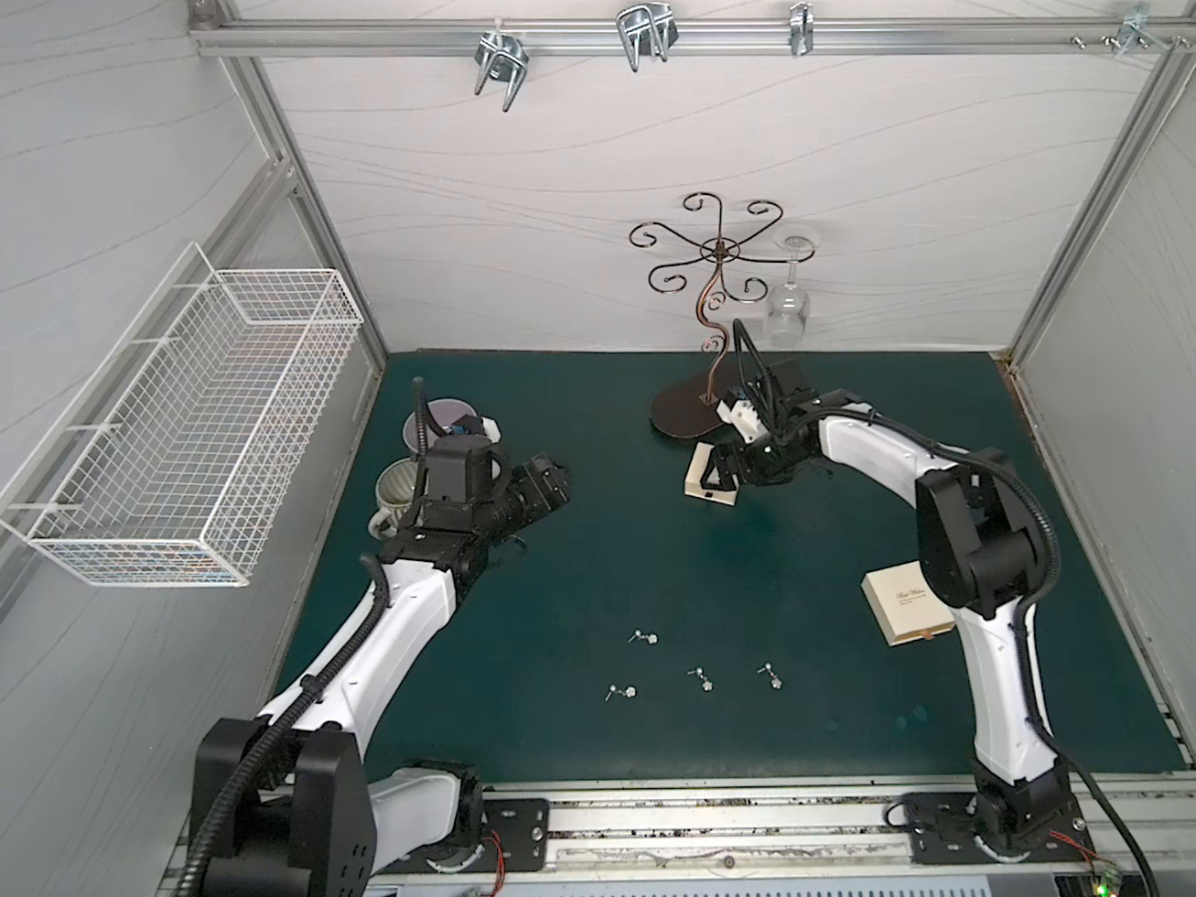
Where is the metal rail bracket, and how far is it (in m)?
(1136, 27), 0.787 m
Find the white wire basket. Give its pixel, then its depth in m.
(259, 363), 0.783 m
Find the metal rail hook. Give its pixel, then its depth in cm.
(802, 31), 80.8 cm
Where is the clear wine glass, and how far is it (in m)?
(788, 307), 0.983 m
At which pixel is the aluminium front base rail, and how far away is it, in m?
(837, 832), 0.767 m
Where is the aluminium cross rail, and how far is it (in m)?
(695, 35), 0.809 m
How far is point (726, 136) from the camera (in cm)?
94.8
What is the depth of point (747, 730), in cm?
84.1
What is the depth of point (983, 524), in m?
0.628
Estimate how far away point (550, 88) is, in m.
0.889
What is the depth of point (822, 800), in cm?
78.5
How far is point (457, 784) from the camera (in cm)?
64.9
